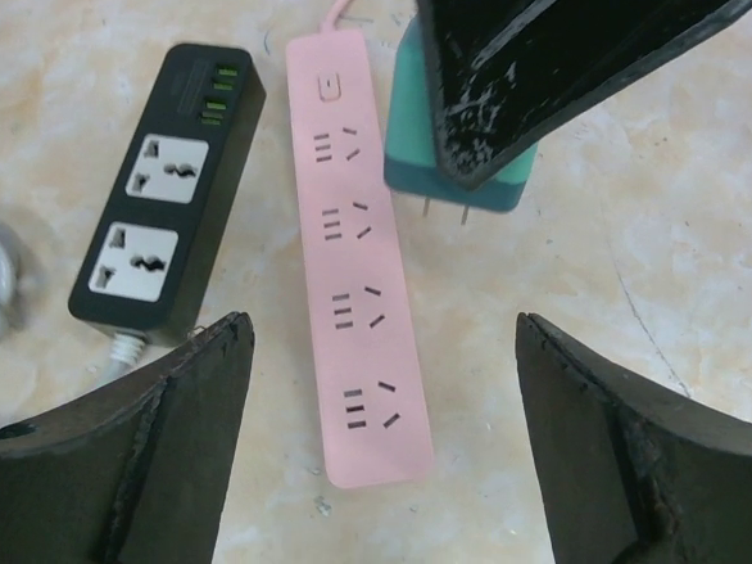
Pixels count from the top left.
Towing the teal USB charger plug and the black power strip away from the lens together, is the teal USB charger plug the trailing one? Yes
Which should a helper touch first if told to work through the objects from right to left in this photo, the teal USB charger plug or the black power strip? The teal USB charger plug
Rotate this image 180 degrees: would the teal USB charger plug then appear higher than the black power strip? No
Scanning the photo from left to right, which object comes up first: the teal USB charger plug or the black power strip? The black power strip
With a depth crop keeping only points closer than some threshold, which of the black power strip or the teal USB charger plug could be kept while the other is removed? The teal USB charger plug
